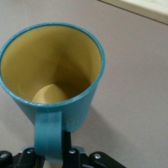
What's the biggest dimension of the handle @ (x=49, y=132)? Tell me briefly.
It's 3.0 cm long.
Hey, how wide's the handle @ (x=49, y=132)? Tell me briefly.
Best guess: 1.8 cm.
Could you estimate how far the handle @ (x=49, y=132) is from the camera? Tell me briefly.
9.6 cm or so.
